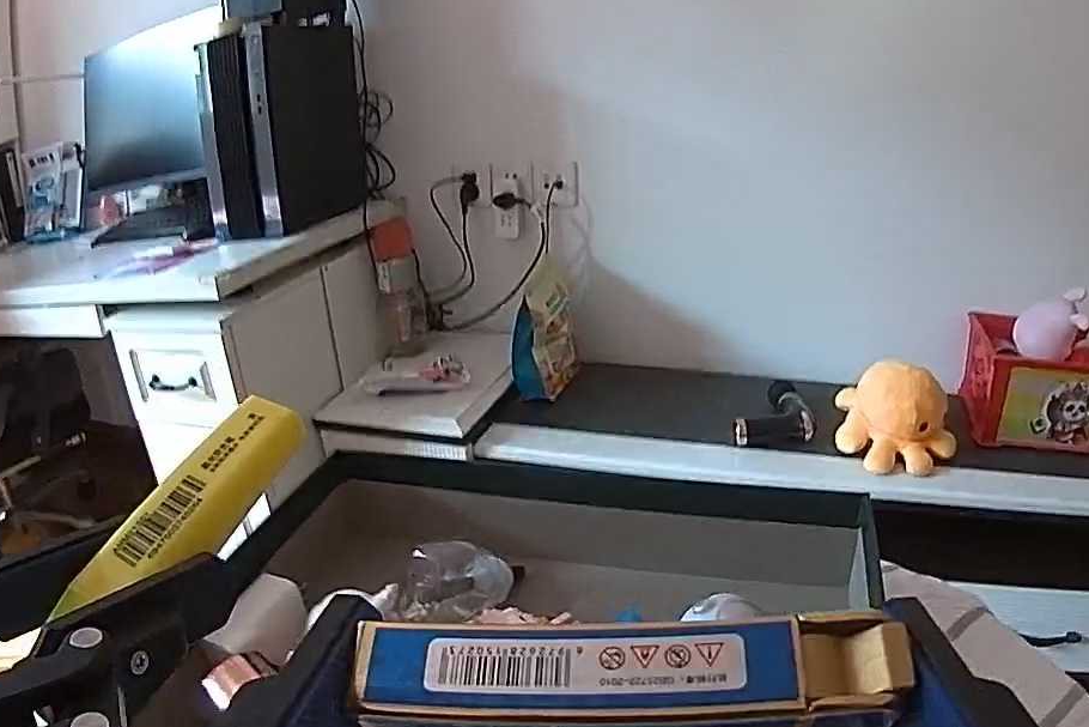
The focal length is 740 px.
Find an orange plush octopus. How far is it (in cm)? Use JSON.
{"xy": [899, 417], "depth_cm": 104.4}
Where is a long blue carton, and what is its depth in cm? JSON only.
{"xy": [624, 662], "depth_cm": 9.5}
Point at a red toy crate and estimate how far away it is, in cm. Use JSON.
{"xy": [1060, 405], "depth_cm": 104.8}
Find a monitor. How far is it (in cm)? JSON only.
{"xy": [145, 123], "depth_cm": 129.0}
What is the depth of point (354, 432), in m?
1.18
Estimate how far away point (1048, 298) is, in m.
1.18
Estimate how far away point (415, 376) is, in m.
1.26
